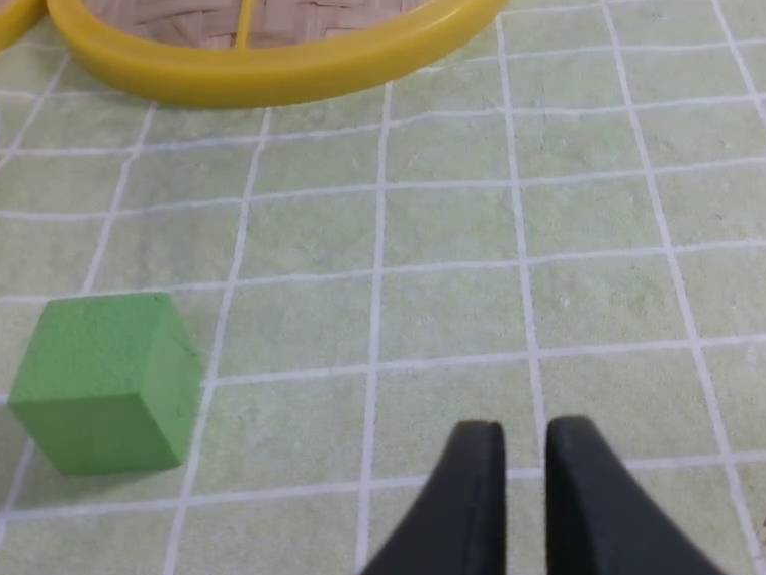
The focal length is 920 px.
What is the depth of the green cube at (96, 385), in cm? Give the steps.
Actual size ≈ 5.1 cm
Endpoints: (11, 391), (201, 378)
Apparent size = √((201 - 11)² + (391 - 378)²) = 190 px
Depth = focal length · actual size / apparent size = 920 · 5.1 / 190 = 24.7 cm
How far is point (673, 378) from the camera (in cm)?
26.6
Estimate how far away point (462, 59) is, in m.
0.393
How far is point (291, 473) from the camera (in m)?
0.251
